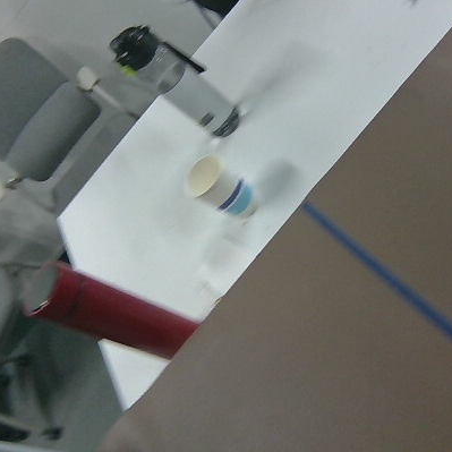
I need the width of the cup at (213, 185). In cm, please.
5.8 cm
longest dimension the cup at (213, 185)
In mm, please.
117 mm
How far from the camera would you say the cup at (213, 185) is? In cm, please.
74.1 cm
